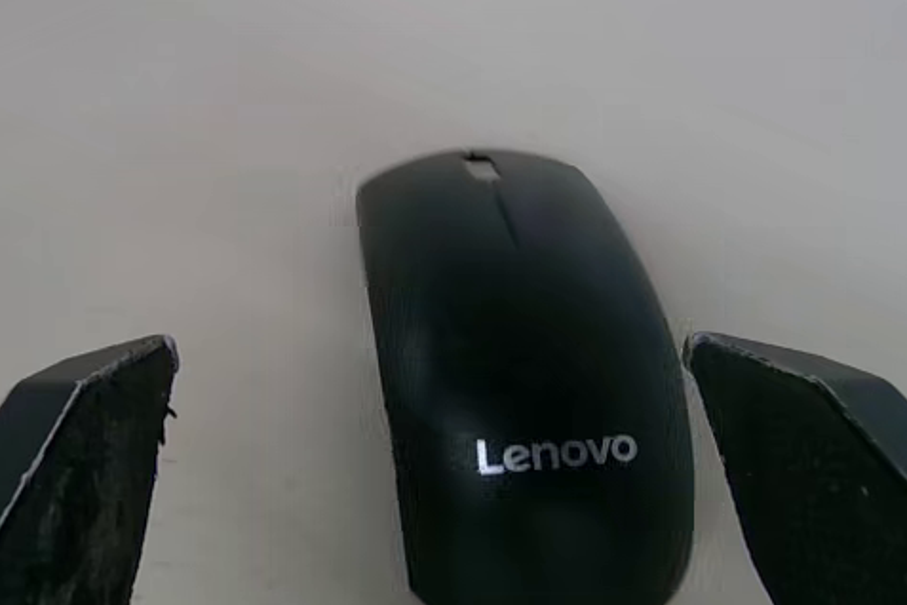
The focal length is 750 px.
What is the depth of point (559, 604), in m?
0.113
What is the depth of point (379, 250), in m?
0.155
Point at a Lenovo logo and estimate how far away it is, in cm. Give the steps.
Position in the image: (542, 455)
Edges: (478, 457), (638, 451)
Size in pixels = sqrt((638 - 478)^2 + (457 - 451)^2) = 160 px
Real size: about 2.6 cm
Depth = focal length * real size / size in pixels = 750 * 2.6 / 160 = 12.2 cm
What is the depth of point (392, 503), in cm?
13.4
